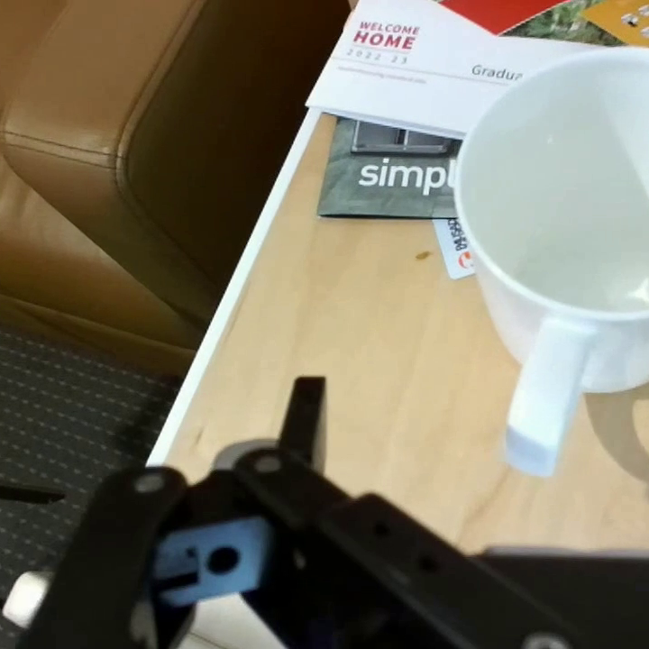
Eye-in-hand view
1. Of right or left, which half of the picture lacks the handle?
Options: right | left
left
2. Suppose a fan blew on the handle from the side that faces the centre of the picture. Which way would it get pushed, left or right?
Options: right | left
right
